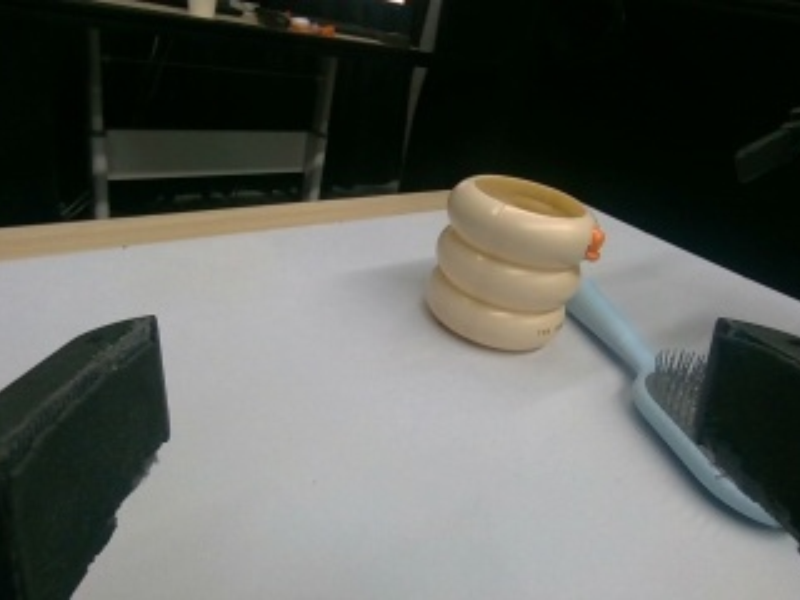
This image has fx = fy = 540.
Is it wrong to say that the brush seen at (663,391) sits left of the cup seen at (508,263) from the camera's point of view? yes
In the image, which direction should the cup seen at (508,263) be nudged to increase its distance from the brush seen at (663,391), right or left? left
